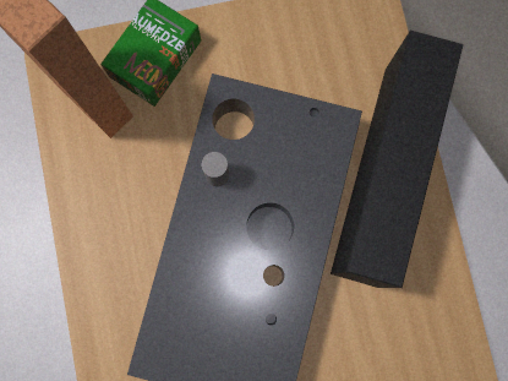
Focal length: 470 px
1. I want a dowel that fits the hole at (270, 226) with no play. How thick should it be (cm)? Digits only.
2.9
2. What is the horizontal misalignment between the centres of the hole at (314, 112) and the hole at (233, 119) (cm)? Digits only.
5.0
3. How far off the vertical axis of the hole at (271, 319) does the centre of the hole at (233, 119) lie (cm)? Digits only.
12.4
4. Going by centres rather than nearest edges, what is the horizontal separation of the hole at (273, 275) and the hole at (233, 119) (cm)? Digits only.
9.9
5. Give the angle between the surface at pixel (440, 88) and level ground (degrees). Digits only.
0
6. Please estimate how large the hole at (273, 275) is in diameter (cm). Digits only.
1.3
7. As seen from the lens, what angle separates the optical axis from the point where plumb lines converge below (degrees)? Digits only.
12
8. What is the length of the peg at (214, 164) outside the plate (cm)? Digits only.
2.5
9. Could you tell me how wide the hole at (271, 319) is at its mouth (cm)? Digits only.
0.7
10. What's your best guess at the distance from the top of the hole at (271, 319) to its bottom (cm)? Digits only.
1.3
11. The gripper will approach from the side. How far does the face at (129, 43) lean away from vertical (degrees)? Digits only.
90
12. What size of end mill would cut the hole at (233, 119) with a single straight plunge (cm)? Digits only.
2.6
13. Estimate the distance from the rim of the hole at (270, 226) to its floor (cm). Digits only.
1.5
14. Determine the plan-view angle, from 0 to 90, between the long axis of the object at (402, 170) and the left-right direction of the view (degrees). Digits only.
74
